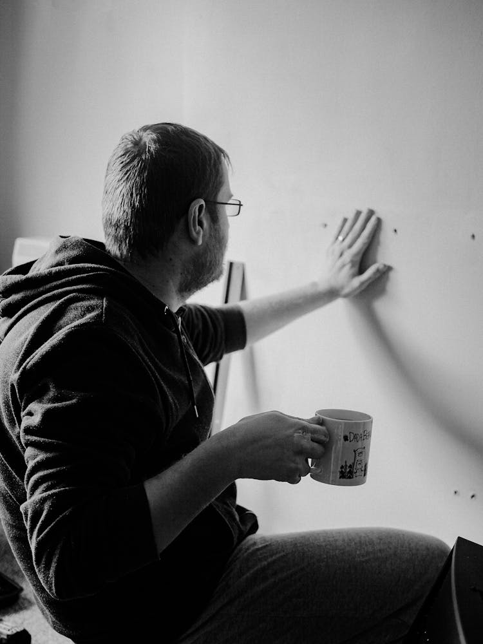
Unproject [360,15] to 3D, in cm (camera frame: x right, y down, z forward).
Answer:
(25, -64, 126)

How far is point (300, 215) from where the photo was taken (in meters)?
1.46

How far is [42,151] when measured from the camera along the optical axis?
7.73 ft

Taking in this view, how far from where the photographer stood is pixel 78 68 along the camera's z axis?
212cm

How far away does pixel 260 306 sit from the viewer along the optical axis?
147cm

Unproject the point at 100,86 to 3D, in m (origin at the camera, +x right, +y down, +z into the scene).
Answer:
(-0.48, -0.80, 2.04)

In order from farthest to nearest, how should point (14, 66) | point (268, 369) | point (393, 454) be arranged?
point (14, 66) → point (268, 369) → point (393, 454)

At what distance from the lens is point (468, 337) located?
1.17 meters

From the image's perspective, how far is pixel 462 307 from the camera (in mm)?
1175

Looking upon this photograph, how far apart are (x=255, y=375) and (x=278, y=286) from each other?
27 centimetres

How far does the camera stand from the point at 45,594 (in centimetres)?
93

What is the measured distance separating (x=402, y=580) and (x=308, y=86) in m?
1.06

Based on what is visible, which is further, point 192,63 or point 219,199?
point 192,63

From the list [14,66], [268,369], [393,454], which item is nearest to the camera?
[393,454]

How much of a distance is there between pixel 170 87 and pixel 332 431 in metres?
1.24

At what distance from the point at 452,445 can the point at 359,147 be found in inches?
25.8

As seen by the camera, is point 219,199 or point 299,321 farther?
point 299,321

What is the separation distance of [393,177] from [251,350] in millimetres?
620

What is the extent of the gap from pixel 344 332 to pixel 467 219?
1.29 ft

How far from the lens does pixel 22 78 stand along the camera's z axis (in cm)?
239

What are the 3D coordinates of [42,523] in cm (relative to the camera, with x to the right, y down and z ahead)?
(-25, 25, 76)

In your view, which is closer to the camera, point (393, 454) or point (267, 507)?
point (393, 454)

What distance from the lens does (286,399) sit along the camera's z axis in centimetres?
156
